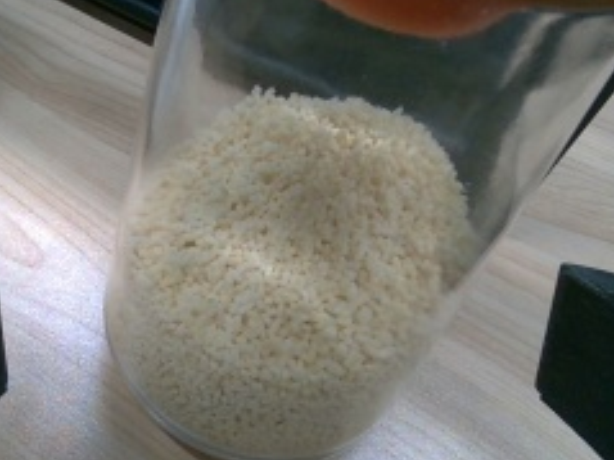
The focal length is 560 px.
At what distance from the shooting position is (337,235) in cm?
9.7

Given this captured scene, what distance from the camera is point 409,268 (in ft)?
0.33

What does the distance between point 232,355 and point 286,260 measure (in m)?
0.02

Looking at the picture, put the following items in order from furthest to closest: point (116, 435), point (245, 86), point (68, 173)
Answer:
point (68, 173), point (116, 435), point (245, 86)

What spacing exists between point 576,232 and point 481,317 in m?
0.07

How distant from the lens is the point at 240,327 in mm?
99

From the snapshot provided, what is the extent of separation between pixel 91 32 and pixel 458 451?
0.689 feet

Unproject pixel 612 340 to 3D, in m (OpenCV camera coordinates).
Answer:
(0.043, 0.016, 0.087)

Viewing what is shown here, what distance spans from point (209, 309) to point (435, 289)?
0.04 m

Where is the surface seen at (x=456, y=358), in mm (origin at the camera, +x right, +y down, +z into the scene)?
(43, 38, 171)

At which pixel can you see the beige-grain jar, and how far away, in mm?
[294, 265], 98 mm

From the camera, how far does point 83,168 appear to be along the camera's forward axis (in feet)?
0.59

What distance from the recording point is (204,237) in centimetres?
9.9

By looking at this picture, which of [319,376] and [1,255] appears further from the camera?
[1,255]

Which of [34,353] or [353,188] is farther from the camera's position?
[34,353]

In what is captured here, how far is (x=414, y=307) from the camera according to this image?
0.10m

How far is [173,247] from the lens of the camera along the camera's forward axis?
0.10 metres

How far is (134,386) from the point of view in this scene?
11.7 cm
